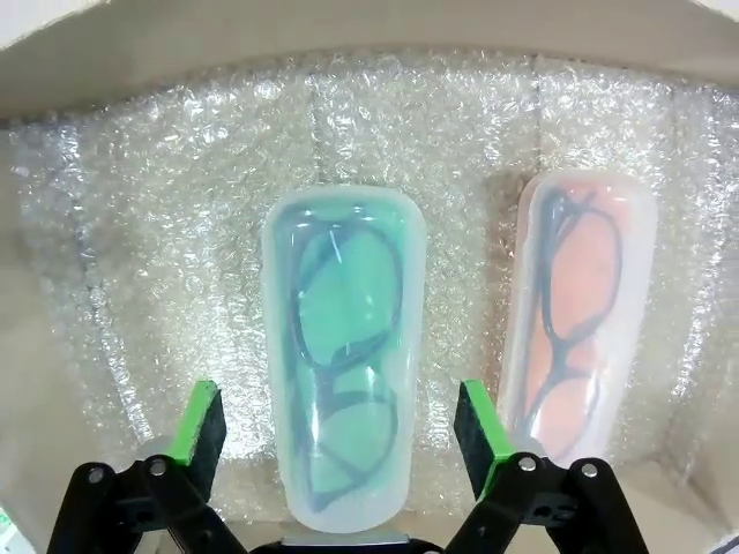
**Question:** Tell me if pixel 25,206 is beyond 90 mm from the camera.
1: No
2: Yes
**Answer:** 2

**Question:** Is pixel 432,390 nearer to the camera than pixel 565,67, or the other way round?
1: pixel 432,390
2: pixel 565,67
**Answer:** 2

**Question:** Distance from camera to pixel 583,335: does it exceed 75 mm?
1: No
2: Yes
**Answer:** 2

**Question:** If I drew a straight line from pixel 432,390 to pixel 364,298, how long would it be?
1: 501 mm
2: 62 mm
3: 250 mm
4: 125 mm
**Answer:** 2

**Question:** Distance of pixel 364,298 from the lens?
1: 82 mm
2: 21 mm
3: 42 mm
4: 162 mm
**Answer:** 4

